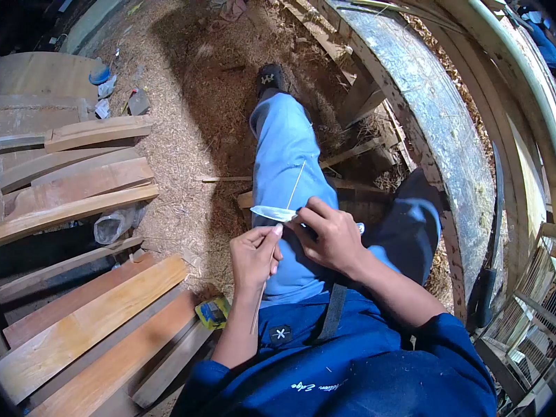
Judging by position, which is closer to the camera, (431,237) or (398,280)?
(398,280)

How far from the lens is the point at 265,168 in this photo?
1.244 ft

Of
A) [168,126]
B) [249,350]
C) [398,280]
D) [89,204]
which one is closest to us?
[398,280]

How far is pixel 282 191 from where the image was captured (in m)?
0.37

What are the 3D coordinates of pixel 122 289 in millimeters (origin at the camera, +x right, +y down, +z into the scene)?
(-546, 281, 559)

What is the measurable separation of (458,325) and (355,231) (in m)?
0.26

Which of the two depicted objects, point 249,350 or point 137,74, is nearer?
point 249,350

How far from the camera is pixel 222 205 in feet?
2.75

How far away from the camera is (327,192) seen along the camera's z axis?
0.40 metres

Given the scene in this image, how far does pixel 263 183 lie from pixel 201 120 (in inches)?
26.08

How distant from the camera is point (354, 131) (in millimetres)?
674

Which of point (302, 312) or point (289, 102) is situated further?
point (289, 102)

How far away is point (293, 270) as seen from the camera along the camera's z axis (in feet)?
1.22

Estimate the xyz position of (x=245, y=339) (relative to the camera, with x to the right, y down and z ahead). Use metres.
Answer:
(-0.058, 0.234, 0.327)

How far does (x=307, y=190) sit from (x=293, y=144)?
0.285ft

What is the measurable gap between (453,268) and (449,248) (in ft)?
0.16

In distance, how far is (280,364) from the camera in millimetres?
262

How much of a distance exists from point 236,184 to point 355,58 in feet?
2.12

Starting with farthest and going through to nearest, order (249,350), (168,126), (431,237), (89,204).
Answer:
(168,126), (89,204), (431,237), (249,350)

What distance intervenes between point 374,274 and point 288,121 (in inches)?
12.00

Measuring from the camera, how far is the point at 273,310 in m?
0.36

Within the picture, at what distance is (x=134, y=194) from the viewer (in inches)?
28.56

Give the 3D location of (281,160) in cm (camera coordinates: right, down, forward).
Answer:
(0.5, -8.4, 37.0)
